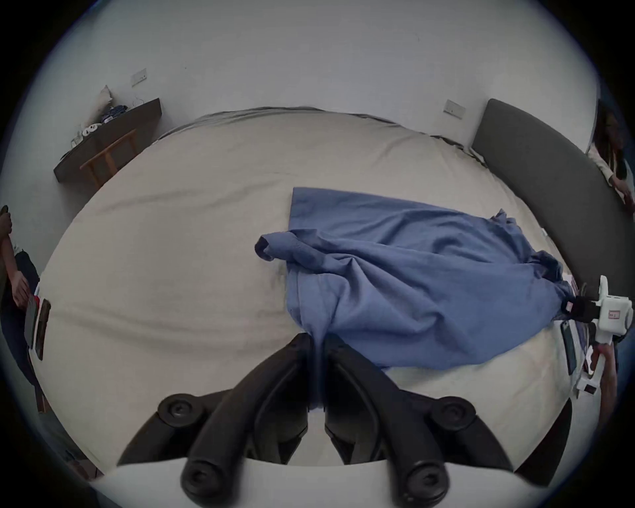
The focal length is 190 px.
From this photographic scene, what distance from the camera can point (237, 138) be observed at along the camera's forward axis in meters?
0.515

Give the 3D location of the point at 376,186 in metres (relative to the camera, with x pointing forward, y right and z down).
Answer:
(0.371, 0.124, -0.146)

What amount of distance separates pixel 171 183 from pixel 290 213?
0.325 m

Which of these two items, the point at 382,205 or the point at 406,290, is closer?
the point at 406,290

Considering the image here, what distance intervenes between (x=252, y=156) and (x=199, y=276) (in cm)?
35.2

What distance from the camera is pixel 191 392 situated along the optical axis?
125 mm

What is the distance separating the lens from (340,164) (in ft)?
1.376

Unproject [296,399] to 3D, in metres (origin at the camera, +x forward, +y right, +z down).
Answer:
(0.071, -0.010, 0.067)

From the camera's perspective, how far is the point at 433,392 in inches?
5.48

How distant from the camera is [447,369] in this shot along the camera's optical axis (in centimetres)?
15.4

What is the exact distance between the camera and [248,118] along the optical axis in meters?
0.721

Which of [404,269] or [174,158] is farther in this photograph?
[174,158]

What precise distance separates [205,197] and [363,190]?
0.307m

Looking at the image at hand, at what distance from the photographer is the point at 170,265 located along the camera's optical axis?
0.209 metres

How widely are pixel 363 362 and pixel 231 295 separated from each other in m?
0.172

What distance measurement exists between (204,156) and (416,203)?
0.549 m

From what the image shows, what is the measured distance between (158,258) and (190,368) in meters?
0.168

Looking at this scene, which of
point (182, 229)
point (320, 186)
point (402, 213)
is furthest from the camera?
point (320, 186)

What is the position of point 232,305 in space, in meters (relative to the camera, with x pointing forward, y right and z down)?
(0.190, -0.093, 0.056)

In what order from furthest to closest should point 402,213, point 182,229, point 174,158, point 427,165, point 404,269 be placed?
1. point 427,165
2. point 174,158
3. point 402,213
4. point 182,229
5. point 404,269

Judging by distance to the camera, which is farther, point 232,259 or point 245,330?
point 232,259

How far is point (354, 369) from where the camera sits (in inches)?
2.70

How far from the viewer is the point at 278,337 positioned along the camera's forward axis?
175 millimetres
